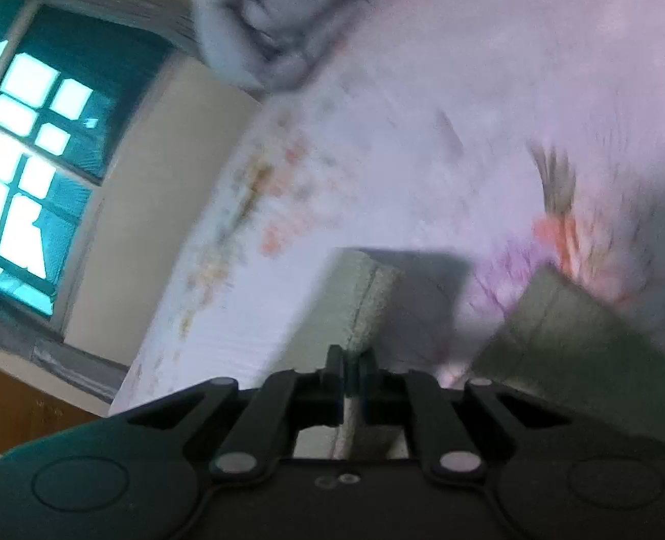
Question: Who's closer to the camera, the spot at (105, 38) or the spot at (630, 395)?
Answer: spot at (630, 395)

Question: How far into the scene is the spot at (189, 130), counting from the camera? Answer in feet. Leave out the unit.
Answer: 5.1

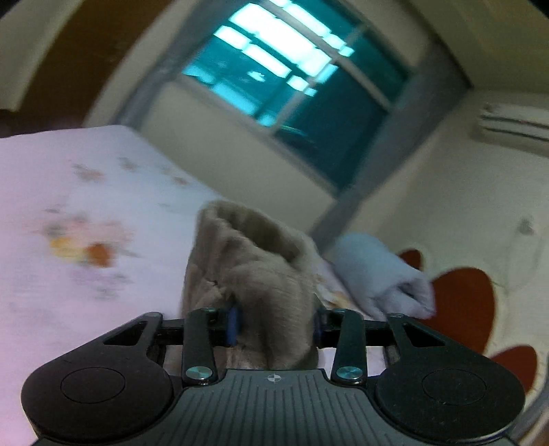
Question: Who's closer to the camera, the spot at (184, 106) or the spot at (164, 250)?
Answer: spot at (164, 250)

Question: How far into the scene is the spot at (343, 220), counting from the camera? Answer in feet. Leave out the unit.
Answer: 6.6

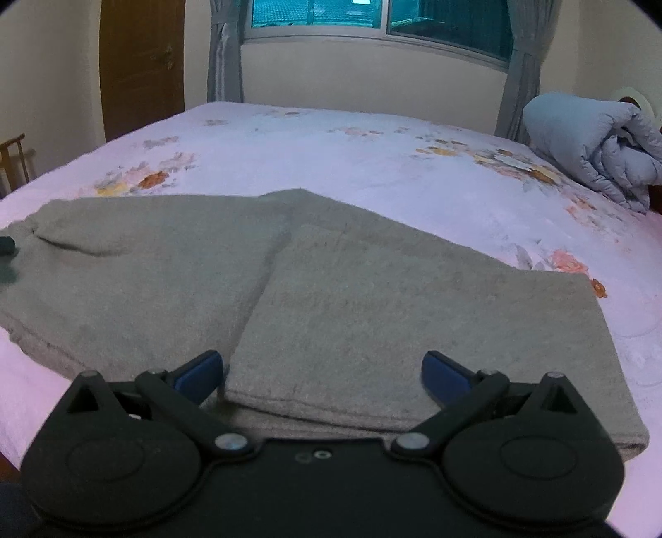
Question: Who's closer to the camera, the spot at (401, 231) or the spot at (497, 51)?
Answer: spot at (401, 231)

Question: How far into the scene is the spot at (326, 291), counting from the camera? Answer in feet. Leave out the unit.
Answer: 0.7

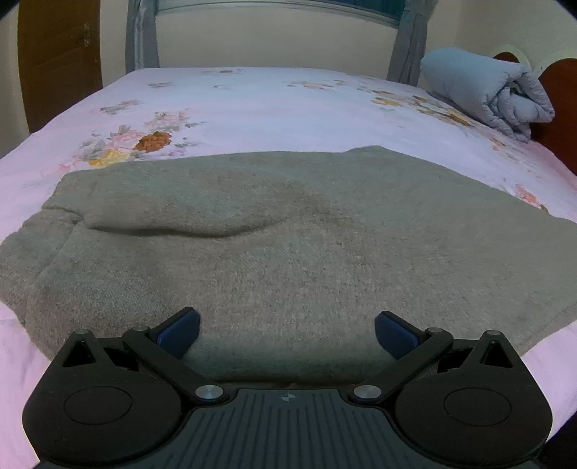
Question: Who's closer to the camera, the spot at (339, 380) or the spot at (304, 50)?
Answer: spot at (339, 380)

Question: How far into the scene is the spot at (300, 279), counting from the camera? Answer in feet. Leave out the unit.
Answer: 0.5

